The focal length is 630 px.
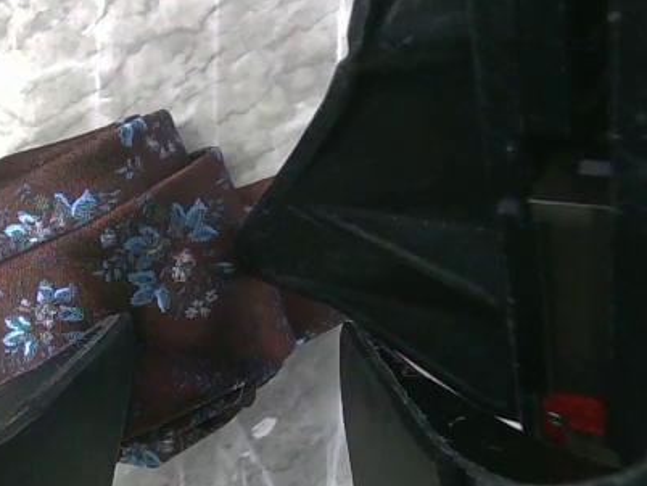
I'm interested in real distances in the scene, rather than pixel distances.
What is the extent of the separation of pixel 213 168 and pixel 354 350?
2.26 inches

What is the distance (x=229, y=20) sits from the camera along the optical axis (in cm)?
19.0

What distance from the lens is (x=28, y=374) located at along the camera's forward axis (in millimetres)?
101

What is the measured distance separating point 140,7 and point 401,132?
0.116m

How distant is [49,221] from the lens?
0.137 meters

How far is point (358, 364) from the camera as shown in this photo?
0.129 meters

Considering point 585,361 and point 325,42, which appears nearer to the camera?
point 585,361

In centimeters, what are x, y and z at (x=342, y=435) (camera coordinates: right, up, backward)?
(0.6, -6.3, -20.5)

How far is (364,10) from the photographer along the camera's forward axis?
81mm

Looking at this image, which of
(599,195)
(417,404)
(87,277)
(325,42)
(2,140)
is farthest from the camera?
(325,42)

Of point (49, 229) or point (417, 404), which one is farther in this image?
point (49, 229)

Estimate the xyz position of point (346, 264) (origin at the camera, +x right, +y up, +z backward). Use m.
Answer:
(0.005, -0.004, -0.130)

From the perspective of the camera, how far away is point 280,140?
0.643 ft

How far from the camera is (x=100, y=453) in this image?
11.7cm

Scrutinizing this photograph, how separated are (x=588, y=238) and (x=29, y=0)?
0.168 metres

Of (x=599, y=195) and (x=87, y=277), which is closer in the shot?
(x=599, y=195)

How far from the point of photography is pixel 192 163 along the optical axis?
15.2cm

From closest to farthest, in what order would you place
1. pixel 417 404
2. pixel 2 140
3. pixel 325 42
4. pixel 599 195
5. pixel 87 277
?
pixel 599 195
pixel 417 404
pixel 87 277
pixel 2 140
pixel 325 42

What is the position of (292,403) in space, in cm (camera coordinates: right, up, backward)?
(-1.0, -5.1, -19.9)

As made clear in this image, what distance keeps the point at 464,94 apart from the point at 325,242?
4.8cm

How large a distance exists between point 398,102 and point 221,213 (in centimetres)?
6.7

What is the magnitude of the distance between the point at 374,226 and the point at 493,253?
25mm

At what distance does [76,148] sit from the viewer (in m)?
0.139
